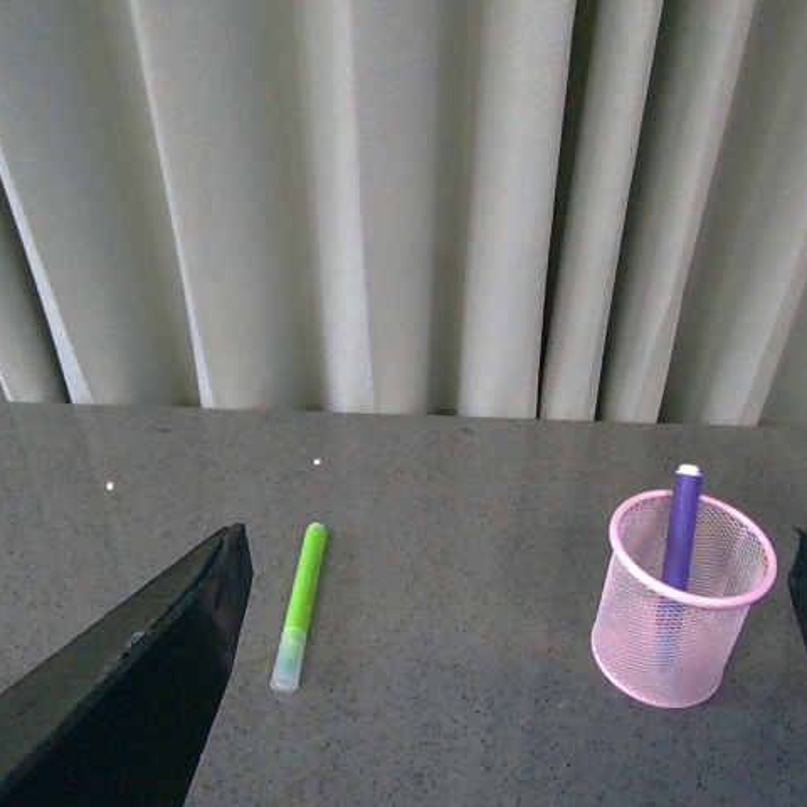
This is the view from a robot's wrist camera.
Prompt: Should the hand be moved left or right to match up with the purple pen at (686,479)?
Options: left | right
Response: right

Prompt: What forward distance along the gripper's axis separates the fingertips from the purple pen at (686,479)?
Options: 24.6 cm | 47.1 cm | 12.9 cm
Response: 24.6 cm

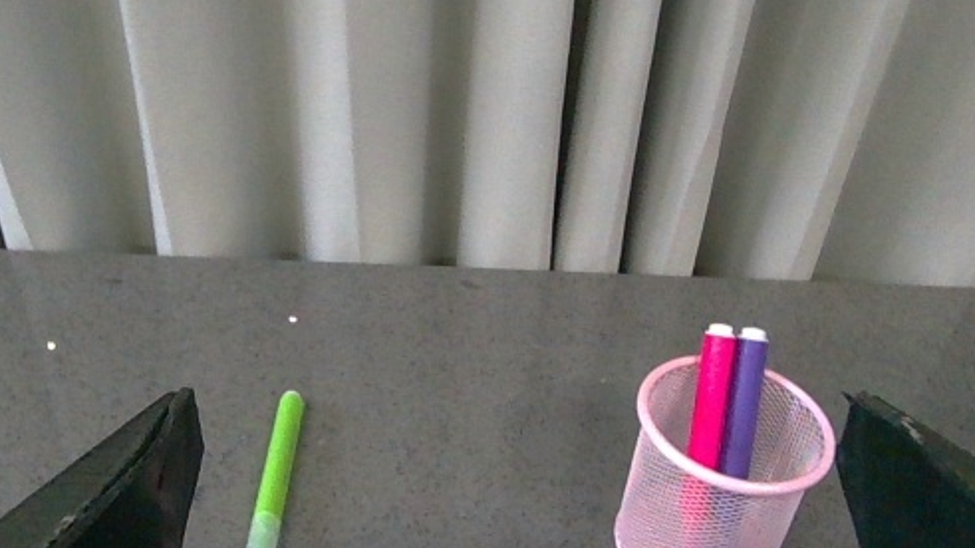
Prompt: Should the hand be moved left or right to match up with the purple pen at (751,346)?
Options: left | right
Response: right

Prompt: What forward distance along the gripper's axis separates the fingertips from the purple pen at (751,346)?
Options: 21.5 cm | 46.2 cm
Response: 21.5 cm

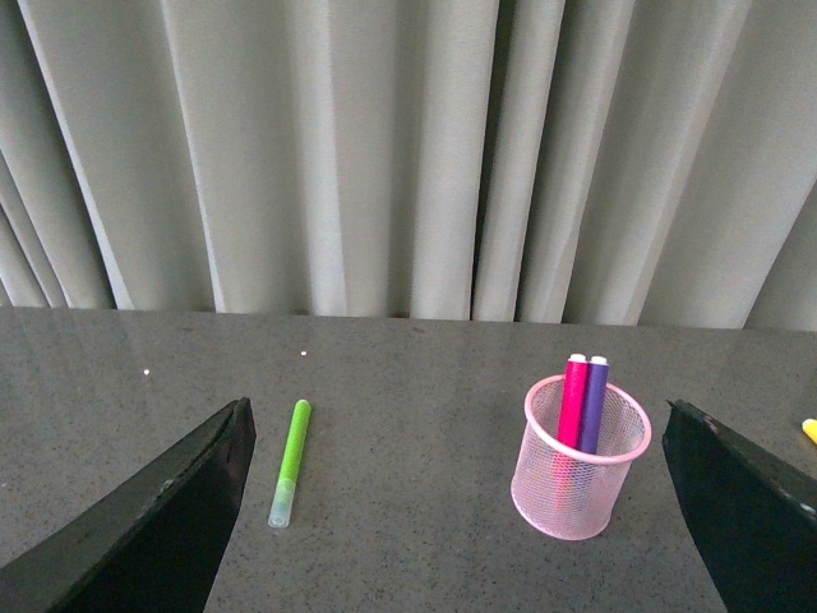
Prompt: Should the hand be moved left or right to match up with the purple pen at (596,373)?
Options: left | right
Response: right

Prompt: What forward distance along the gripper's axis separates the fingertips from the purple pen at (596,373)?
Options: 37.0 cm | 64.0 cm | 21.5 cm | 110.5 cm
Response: 21.5 cm

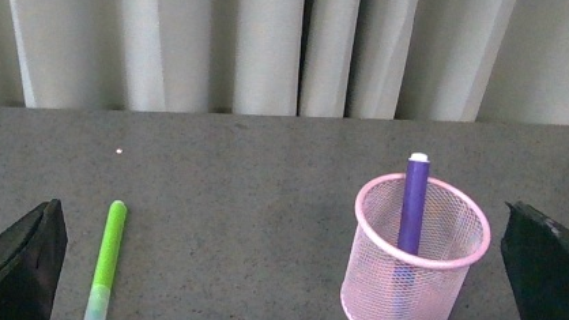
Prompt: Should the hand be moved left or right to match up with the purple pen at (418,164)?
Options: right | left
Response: right

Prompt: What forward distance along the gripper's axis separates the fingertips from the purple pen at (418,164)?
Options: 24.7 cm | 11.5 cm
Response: 24.7 cm

